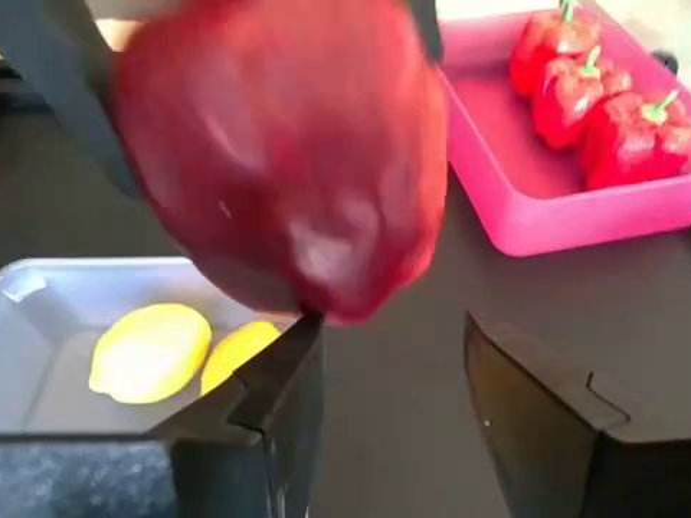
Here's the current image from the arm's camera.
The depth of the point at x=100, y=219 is 38.6 cm.
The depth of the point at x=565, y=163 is 41.3 cm.
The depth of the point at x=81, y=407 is 28.6 cm.
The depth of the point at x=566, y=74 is 38.1 cm.
